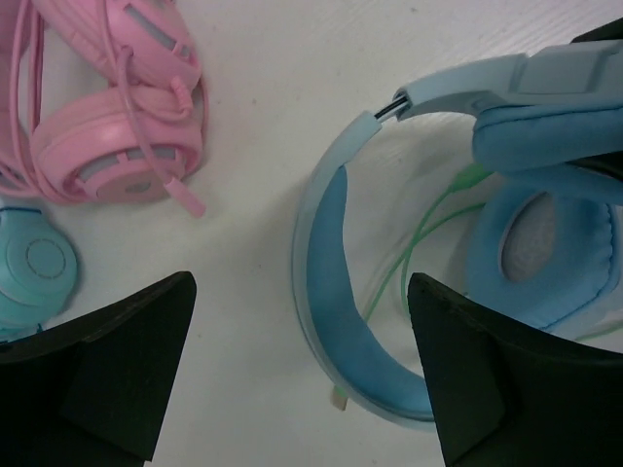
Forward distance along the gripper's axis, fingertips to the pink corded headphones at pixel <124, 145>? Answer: roughly 9.7 centimeters
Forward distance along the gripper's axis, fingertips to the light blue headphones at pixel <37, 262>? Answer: roughly 8.7 centimeters
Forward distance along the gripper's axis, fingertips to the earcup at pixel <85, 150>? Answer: roughly 9.3 centimeters
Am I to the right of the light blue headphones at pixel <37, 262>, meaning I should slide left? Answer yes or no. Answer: yes
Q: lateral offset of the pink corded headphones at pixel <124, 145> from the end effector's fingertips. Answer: left 10.4 centimeters
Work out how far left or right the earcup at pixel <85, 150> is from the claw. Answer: left 12.4 centimeters
